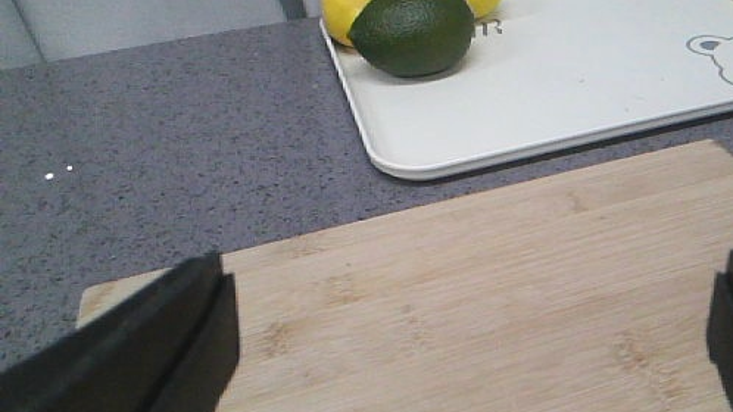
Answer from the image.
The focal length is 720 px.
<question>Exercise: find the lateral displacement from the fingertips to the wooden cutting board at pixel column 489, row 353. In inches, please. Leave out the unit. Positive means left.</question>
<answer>-0.4</answer>
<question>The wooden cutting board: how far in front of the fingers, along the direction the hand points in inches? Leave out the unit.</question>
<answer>5.4</answer>
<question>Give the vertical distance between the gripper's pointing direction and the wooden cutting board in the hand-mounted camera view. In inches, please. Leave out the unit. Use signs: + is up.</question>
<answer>-4.2</answer>
